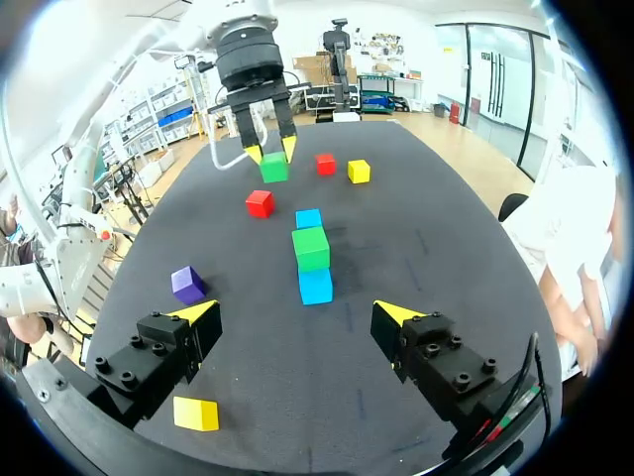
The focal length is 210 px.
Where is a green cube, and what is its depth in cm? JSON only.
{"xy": [311, 245], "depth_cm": 18.5}
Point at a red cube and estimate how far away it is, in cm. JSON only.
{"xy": [261, 203], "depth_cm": 29.4}
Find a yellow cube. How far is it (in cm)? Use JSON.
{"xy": [358, 168], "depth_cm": 33.3}
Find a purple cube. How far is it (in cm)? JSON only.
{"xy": [188, 287], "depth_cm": 20.1}
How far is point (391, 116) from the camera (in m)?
3.200
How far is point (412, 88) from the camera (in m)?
3.327
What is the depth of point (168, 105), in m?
3.020
